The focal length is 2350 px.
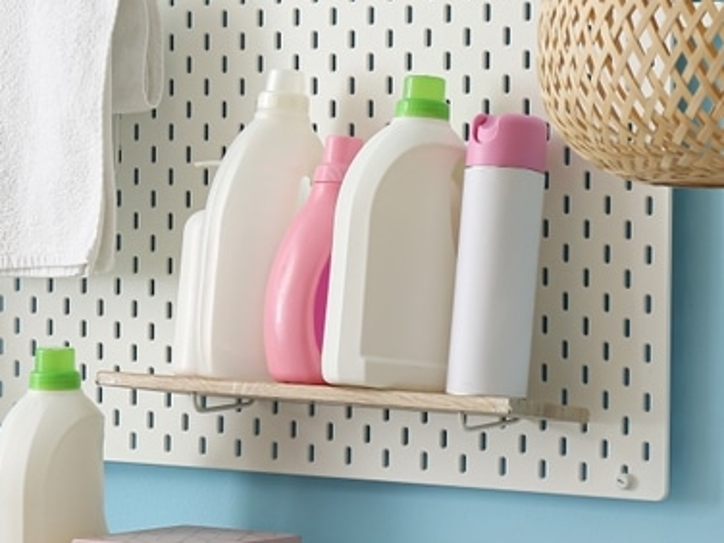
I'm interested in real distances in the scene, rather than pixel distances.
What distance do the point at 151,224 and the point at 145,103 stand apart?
124mm

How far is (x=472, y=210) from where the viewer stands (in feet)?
6.69

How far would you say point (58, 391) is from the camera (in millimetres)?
2120

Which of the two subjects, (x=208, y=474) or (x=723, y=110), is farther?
(x=208, y=474)

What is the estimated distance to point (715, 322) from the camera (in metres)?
2.07

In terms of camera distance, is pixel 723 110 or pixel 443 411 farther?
pixel 443 411

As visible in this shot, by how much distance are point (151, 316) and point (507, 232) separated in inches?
17.2

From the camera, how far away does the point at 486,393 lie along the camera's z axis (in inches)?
79.4

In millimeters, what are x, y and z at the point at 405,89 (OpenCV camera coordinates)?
(40, -168, 2181)

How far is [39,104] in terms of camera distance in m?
2.27

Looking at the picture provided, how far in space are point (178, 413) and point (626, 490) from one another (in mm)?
466

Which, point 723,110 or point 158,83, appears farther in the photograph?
point 158,83

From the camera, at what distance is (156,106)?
2.29 m

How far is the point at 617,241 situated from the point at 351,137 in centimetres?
26

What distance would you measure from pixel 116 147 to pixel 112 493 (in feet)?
1.14

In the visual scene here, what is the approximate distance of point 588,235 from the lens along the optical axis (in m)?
2.10

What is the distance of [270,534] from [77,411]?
0.21 meters

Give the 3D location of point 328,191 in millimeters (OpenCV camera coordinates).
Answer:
(-30, -72, 2121)

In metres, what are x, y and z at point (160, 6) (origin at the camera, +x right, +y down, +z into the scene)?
(-0.20, -0.26, 2.31)

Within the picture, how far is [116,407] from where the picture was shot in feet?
7.61

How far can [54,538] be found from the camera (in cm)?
208
